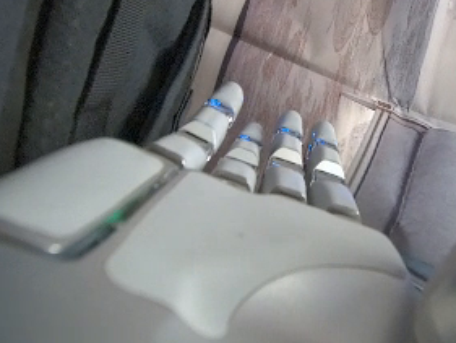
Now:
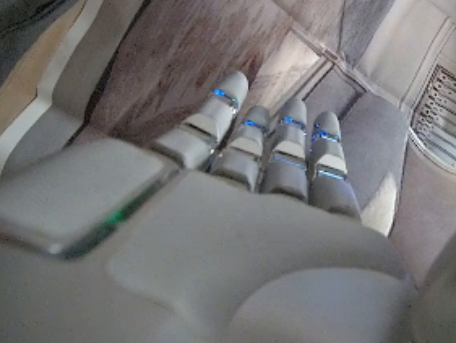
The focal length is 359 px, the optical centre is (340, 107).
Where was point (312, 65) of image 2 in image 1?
[370, 121]
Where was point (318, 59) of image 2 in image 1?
[374, 113]
